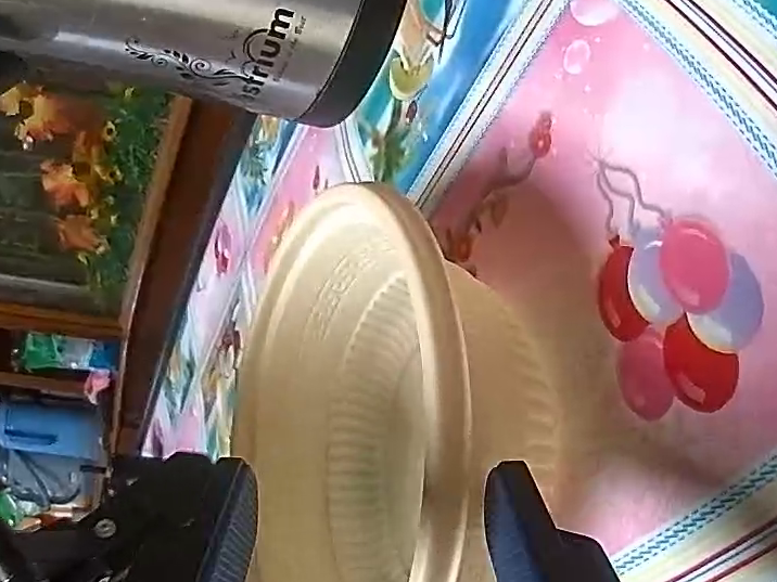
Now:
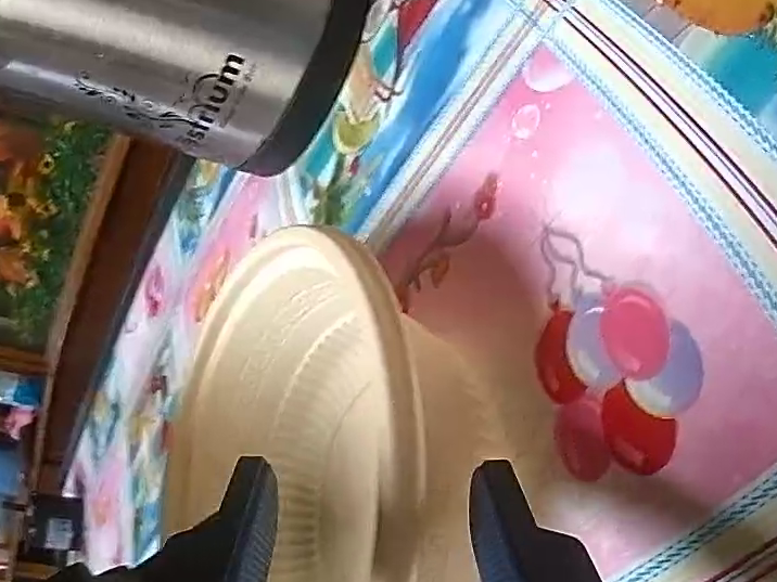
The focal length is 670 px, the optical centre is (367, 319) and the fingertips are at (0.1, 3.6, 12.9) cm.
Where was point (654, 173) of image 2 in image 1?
[707, 103]
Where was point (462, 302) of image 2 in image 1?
[522, 243]
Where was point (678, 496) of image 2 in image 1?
[741, 434]
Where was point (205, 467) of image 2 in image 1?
[269, 427]
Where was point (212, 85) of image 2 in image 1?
[263, 40]
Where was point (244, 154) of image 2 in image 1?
[301, 107]
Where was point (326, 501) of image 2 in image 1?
[388, 450]
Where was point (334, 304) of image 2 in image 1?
[389, 258]
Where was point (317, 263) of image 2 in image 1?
[368, 220]
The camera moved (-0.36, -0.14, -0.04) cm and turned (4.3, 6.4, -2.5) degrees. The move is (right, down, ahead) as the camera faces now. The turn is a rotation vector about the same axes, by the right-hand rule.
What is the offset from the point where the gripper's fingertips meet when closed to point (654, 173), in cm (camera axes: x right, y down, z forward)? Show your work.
Match in image 1: (707, 103)
Lens distortion: too large to triangulate
Depth ≈ 13.9 cm
Right of the camera ≈ 6.5 cm
Down from the camera ≈ -3.3 cm
Offset = (right, down, depth) − fingertips = (6.5, -3.3, 13.9) − (0.1, 3.6, 12.9) = (6.4, -6.9, 1.0) cm
Between the fingers? no
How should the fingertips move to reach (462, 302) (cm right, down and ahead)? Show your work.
Match in image 1: (522, 243)
Lens distortion: too large to triangulate
Depth ≈ 18.9 cm
Right of the camera = (x − centre x) × depth ÷ focal length = (462 − 367) × 18.9 ÷ 670 = 2.7 cm
Down from the camera = (y − centre y) × depth ÷ focal length = (302 − 319) × 18.9 ÷ 670 = -0.5 cm
Offset = (right, down, depth) − fingertips = (2.7, -0.5, 18.9) − (0.1, 3.6, 12.9) = (2.6, -4.1, 6.0) cm
Between the fingers? no
